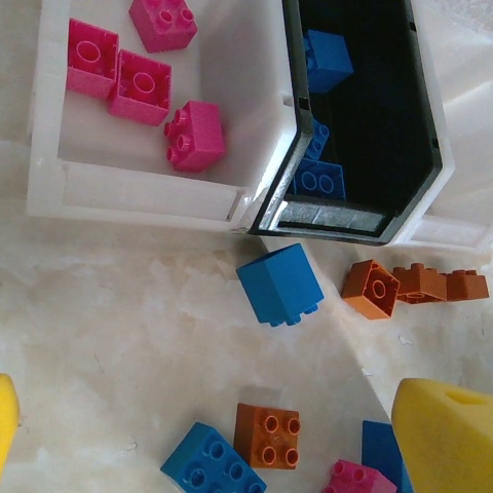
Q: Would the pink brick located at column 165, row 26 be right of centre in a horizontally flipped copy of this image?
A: yes
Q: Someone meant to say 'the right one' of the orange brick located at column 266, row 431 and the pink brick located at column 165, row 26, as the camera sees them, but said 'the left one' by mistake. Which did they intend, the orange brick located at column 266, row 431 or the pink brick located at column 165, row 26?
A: the orange brick
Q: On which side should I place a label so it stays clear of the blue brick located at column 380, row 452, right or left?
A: left
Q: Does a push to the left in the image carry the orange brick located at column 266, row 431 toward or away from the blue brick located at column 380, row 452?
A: away from
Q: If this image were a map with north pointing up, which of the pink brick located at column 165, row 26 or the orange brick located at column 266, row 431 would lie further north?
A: the pink brick
